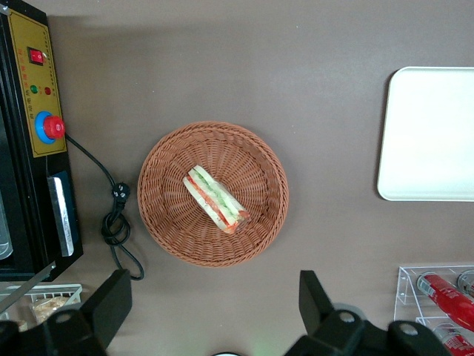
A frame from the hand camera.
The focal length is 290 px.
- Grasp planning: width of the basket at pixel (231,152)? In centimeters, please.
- 29.2 centimeters
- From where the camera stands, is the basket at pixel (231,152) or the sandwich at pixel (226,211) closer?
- The sandwich
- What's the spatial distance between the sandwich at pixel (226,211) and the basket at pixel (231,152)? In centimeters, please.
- 13.5 centimeters
